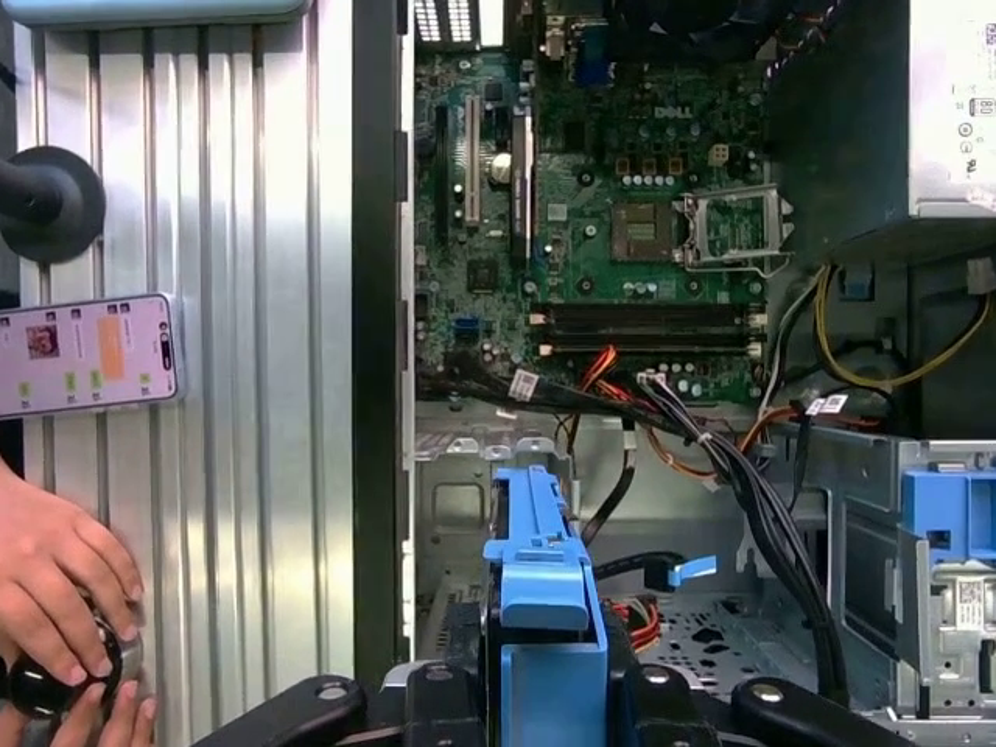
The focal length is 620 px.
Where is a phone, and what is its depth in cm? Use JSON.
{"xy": [101, 354], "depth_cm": 43.6}
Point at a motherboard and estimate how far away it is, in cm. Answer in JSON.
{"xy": [599, 209], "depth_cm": 42.8}
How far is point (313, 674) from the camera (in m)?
0.447
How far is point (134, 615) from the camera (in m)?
0.444
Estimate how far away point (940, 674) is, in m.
0.286
